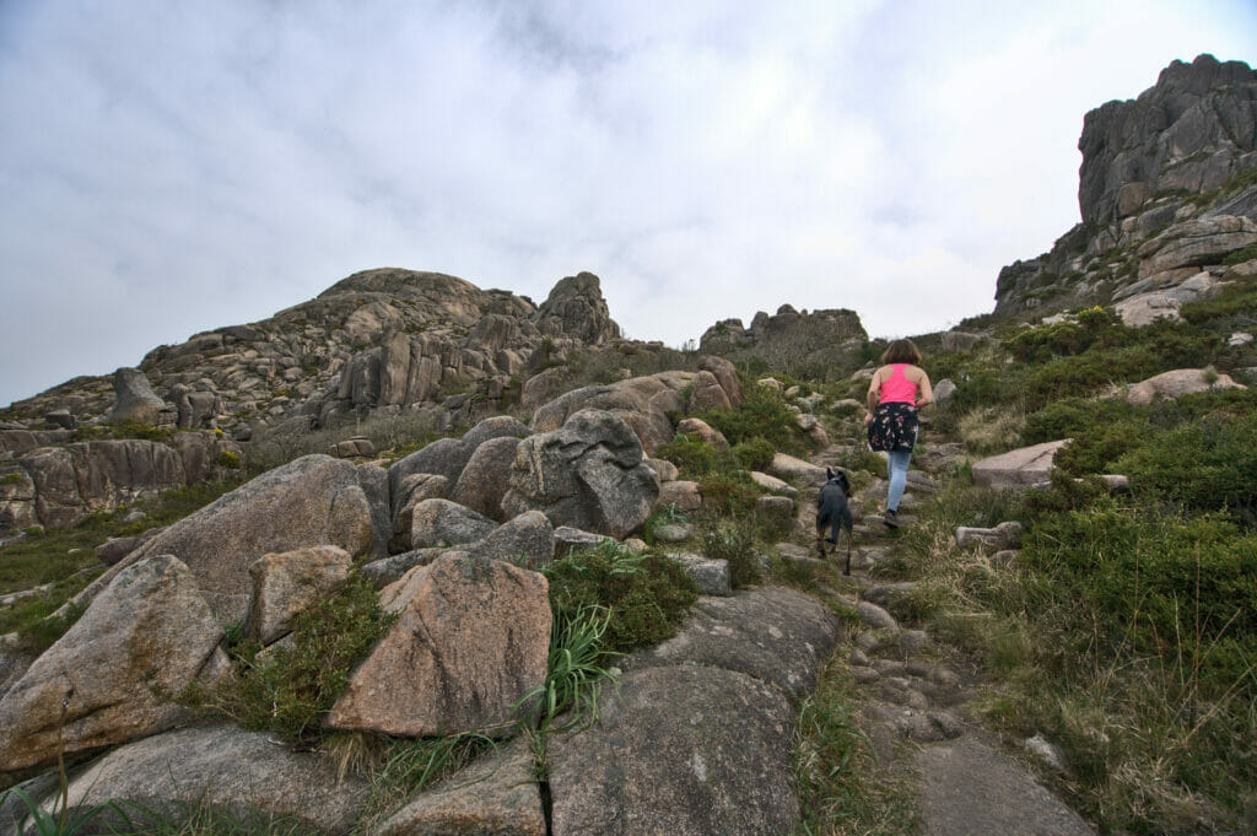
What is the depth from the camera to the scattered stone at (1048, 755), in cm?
303.1
